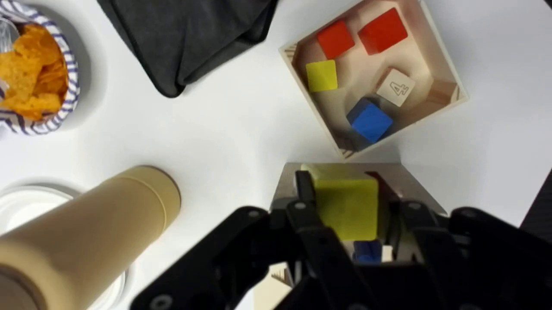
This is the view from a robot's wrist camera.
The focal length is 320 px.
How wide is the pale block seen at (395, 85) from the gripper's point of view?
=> 1.3 in
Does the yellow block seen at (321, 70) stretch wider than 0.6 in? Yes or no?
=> Yes
